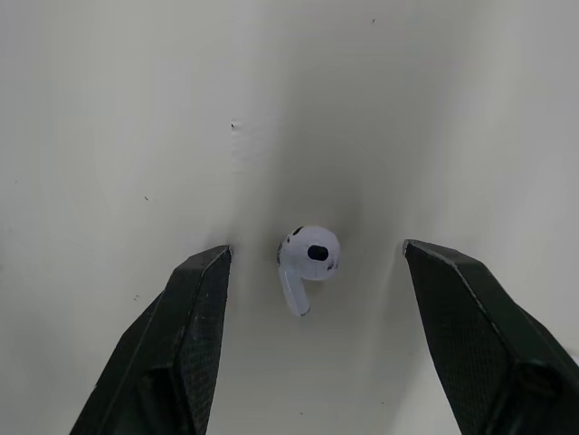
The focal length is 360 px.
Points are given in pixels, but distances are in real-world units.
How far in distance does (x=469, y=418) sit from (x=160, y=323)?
0.063 metres

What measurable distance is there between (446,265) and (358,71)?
5.2 centimetres

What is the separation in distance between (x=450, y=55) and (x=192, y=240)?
3.33 inches

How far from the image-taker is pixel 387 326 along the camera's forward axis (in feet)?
0.375

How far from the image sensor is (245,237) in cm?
10.2

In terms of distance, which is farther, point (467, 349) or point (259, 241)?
point (259, 241)

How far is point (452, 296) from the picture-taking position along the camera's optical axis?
0.247 feet

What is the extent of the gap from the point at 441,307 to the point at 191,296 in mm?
55

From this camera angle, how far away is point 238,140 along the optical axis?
0.093 metres

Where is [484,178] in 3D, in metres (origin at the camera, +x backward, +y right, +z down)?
(-0.100, 0.055, -0.012)

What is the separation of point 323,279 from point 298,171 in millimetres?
33

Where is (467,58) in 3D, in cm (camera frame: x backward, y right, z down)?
(-8.9, 4.5, -4.1)

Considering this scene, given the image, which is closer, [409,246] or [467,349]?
[467,349]

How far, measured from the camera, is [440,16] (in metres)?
0.085

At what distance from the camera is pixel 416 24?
0.085 metres

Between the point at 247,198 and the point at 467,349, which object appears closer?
the point at 467,349

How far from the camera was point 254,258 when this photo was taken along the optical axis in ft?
0.343

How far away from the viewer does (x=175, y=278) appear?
0.251 feet

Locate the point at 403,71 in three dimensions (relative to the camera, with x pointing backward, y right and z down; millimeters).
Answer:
(-89, 29, -38)

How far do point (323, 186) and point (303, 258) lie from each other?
2.1 cm

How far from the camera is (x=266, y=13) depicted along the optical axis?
82 mm
